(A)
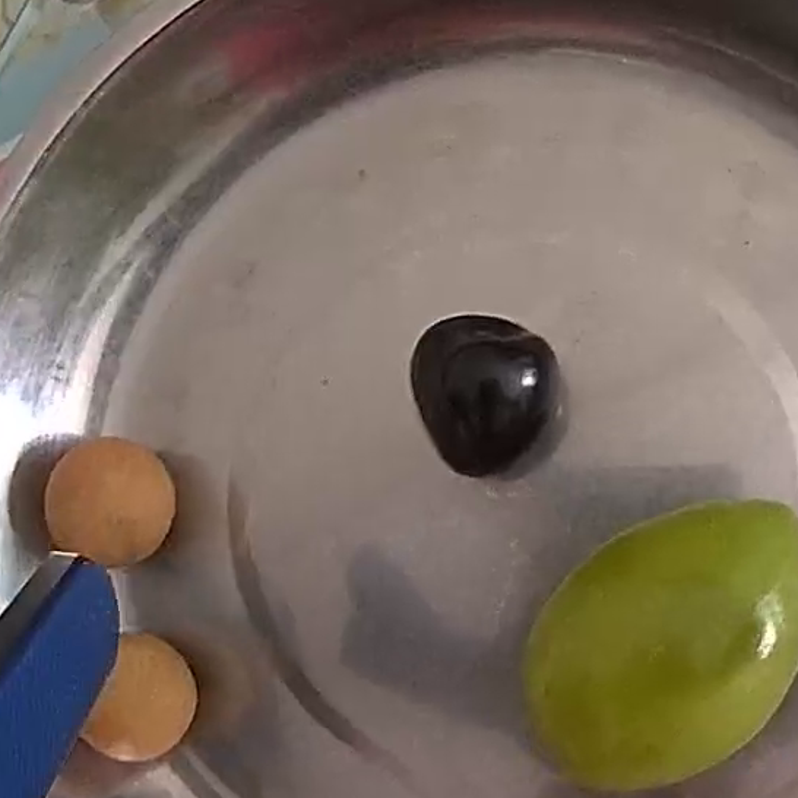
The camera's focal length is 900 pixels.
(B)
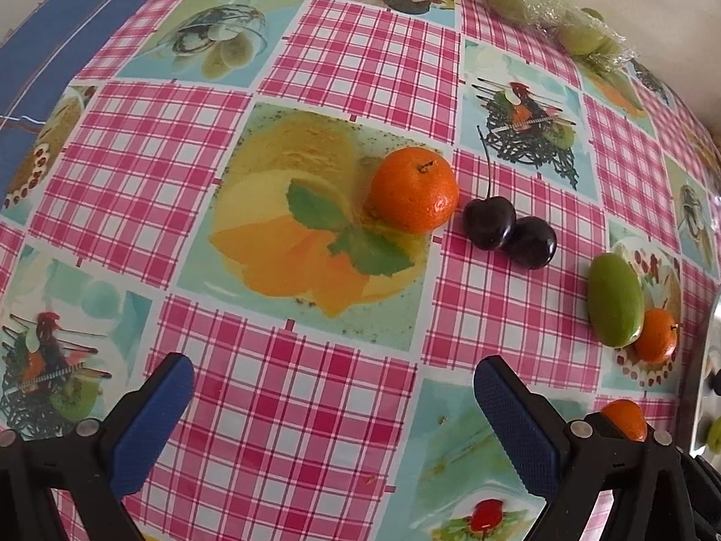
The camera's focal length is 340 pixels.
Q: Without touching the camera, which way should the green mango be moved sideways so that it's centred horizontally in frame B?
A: left
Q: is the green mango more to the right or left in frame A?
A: right
